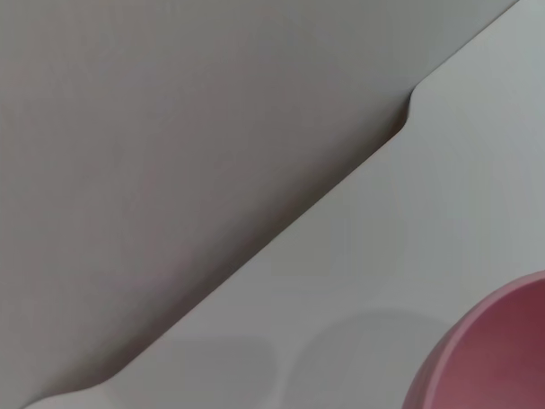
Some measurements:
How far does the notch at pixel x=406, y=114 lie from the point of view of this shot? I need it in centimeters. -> Approx. 50.9 centimeters
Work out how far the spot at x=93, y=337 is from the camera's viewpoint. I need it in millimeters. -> Approx. 355 millimeters
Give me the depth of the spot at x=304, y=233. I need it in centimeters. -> Approx. 40.7 centimeters
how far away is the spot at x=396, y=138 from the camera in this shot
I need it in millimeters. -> Approx. 457 millimeters
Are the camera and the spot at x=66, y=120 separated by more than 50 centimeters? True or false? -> False
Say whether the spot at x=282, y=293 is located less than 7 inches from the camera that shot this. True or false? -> False
